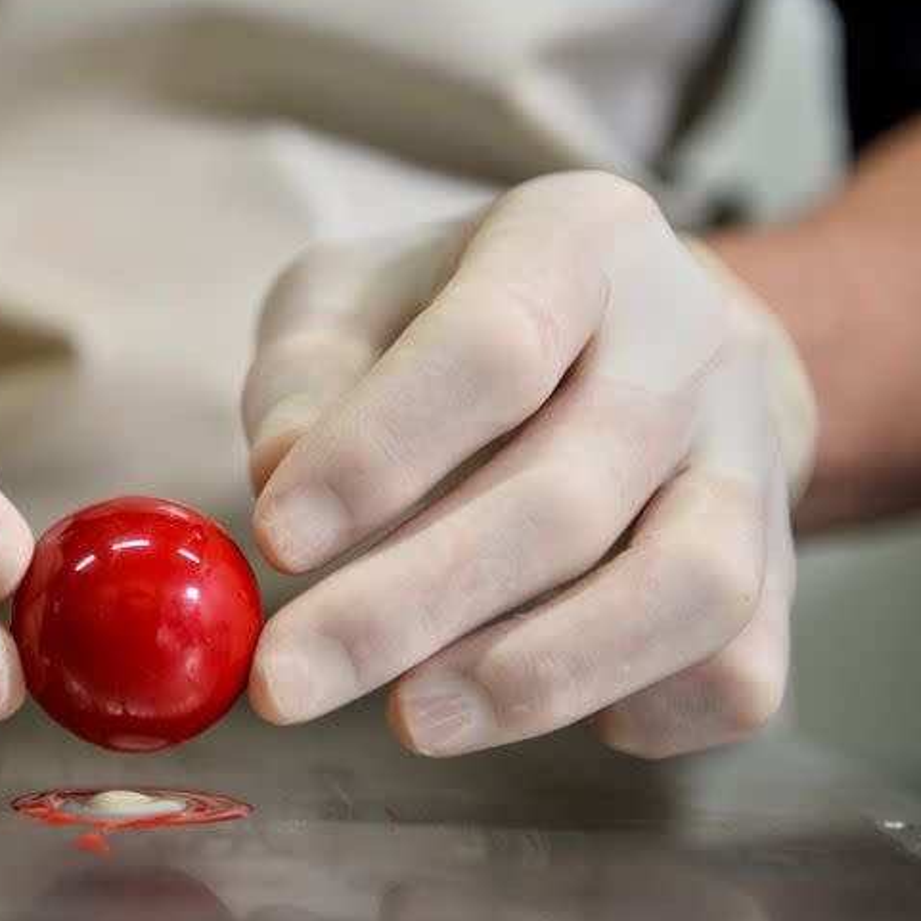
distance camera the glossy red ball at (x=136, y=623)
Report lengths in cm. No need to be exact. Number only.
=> 39
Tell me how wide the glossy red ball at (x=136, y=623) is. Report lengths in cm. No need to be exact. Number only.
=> 4
